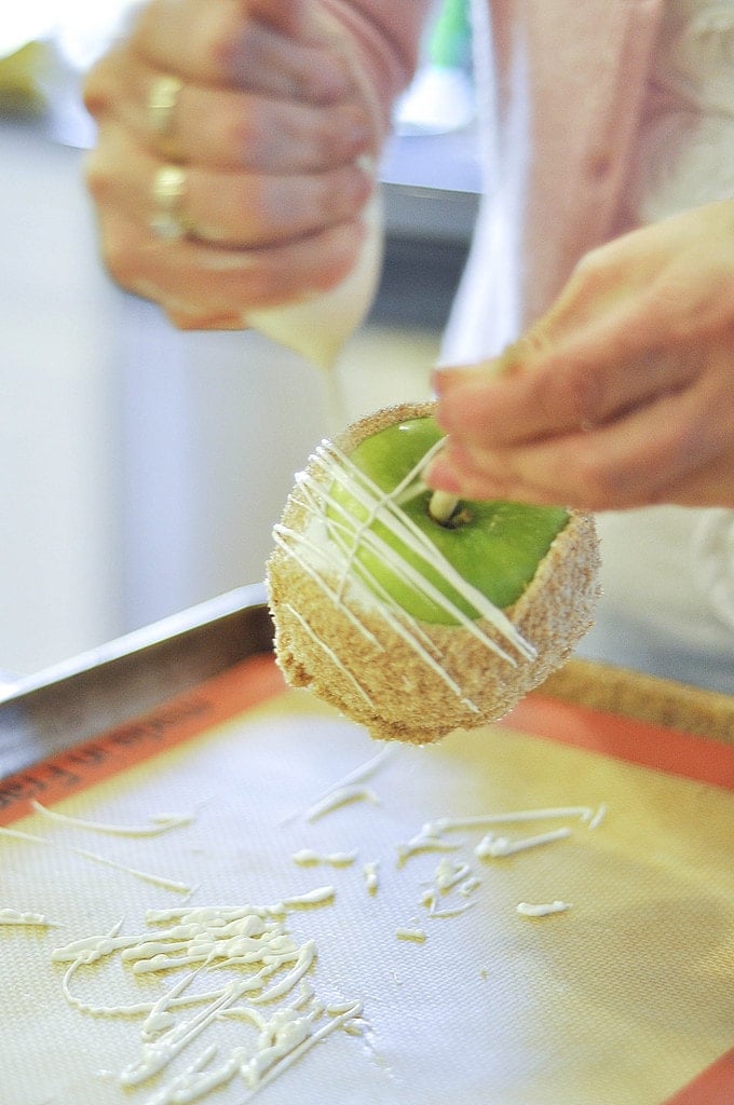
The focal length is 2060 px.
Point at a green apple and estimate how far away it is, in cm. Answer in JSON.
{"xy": [458, 542], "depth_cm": 56.4}
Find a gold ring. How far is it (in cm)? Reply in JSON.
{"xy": [165, 113], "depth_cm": 46.6}
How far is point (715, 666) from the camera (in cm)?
71.6
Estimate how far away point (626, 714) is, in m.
0.737
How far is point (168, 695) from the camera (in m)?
0.747
